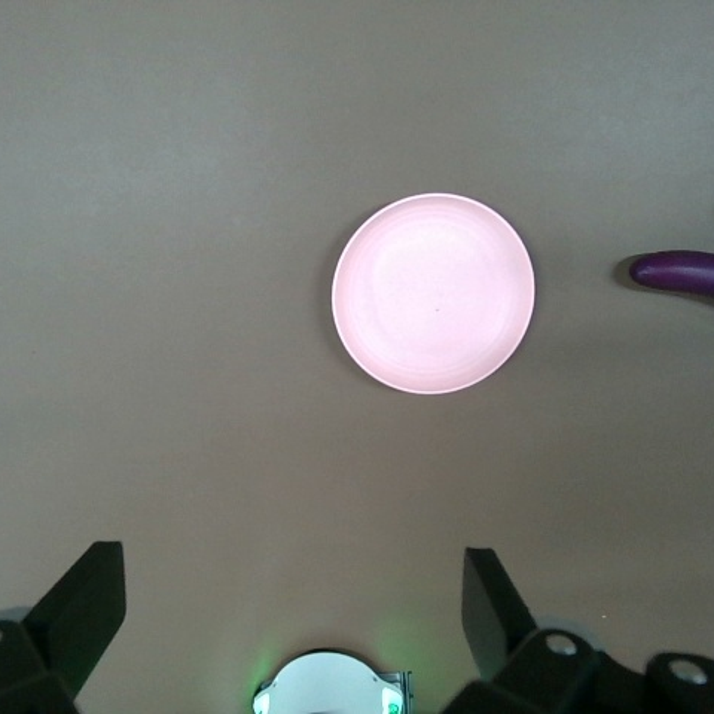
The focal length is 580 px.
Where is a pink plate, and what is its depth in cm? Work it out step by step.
Pixel: (433, 283)
Edges: (361, 365), (505, 221)
Span in pixels = sqrt((505 - 361)^2 + (365 - 221)^2) = 204 px
Actual span: about 19.7 cm
Depth = focal length * actual span / span in pixels = 580 * 19.7 / 204 = 56.0 cm
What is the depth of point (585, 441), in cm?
62.5
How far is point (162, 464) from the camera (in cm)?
65.2
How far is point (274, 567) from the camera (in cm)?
68.3
